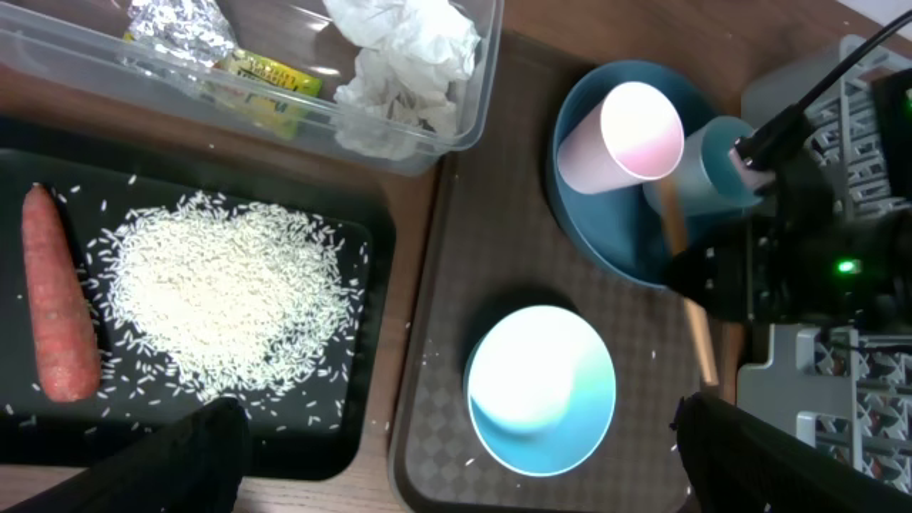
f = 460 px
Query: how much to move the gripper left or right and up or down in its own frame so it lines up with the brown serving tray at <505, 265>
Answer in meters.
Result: 0.038 m to the right, 0.105 m down.
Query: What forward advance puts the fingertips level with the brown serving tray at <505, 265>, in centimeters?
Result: 27.4 cm.
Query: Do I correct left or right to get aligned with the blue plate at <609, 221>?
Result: Right.
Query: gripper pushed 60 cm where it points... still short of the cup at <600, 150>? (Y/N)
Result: N.
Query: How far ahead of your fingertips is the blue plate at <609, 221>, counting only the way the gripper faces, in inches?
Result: 12.7 in.
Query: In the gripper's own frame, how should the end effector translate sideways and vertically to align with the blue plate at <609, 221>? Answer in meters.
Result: 0.137 m to the right, 0.085 m down.
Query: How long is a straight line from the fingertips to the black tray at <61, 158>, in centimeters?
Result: 34.2 cm.
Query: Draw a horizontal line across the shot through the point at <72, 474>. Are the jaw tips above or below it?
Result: Above.
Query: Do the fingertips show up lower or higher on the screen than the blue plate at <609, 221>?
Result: Lower.
